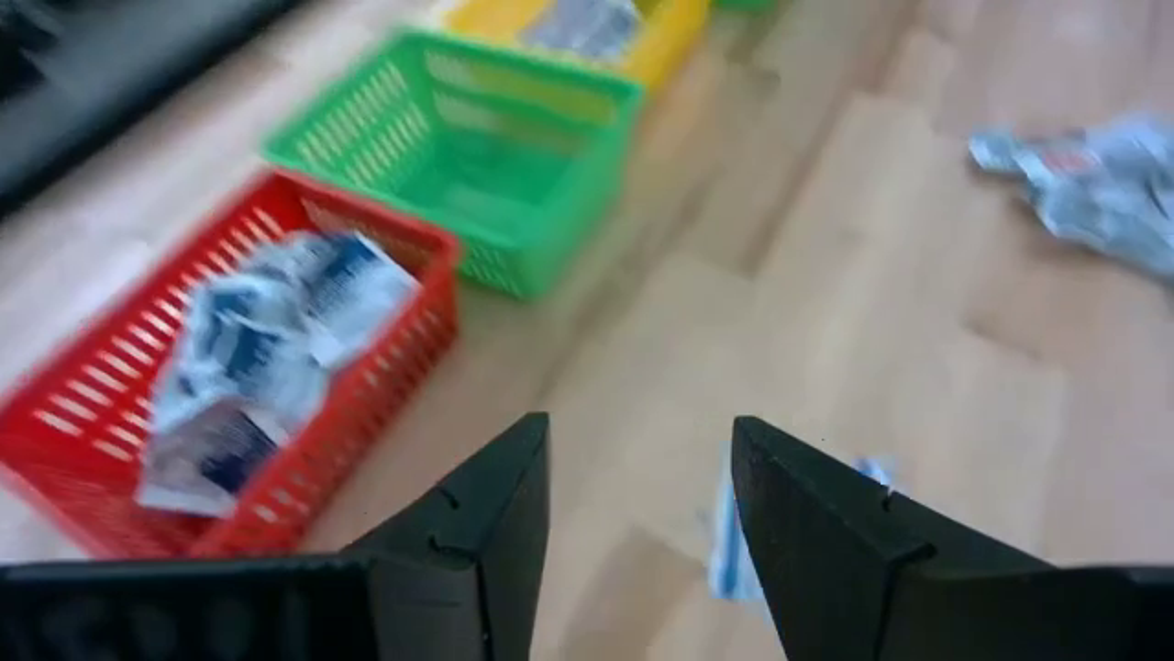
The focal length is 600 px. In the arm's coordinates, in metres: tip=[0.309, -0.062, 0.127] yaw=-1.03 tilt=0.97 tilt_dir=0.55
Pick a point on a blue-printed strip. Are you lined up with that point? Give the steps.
Blue-printed strip: pixel (729, 549)
Going straight down, the gripper lands at: (624, 593)
Error right in the image ≈ 0.038 m
Error up in the image ≈ 0.015 m
Image right, in the arm's axes = (cos(yaw), sin(yaw)) = (cos(-1.03), sin(-1.03)) = (0.515, -0.857)
Image up, in the arm's axes = (-sin(yaw), cos(yaw)) = (0.857, 0.515)
Move = error right × image right + error up × image up = 0.038 × (0.515, -0.857) + 0.015 × (0.857, 0.515) = (0.032, -0.025) m
New position = tip + move = (0.309, -0.062) + (0.032, -0.025) = (0.341, -0.087) m
Distance to move = √(0.032² + (-0.025)²) = 0.041 m
Lined up (within 0.02 m)? 0.041 ≥ 0.02, so no
